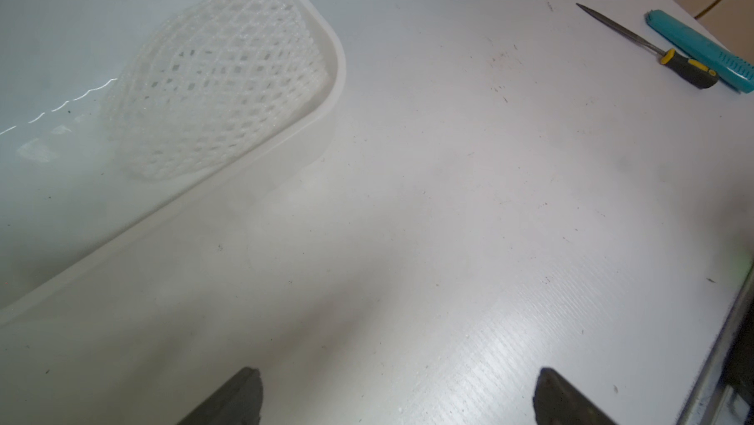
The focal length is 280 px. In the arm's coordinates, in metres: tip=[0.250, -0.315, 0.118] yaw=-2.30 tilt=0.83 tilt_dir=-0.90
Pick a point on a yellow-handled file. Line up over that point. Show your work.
Yellow-handled file: at (688, 69)
Going straight down, the gripper lands at: (371, 356)
Offset right in the picture ≈ 0.345 m
Offset up in the picture ≈ 0.270 m
Picture right, in the arm's axes = (cos(yaw), sin(yaw)) = (cos(-2.30), sin(-2.30)) = (-0.666, -0.746)
Picture up, in the arm's axes = (-sin(yaw), cos(yaw)) = (0.746, -0.666)
Move = offset right * picture right + offset up * picture up = 0.345 * (-0.666, -0.746) + 0.270 * (0.746, -0.666) = (-0.028, -0.437) m
Target = tip + move = (0.250, -0.315) + (-0.028, -0.437) = (0.222, -0.752) m
Distance to move = sqrt((-0.028)^2 + (-0.437)^2) = 0.438 m
Already lined up (within 0.02 m)? 0.438 >= 0.02, so no
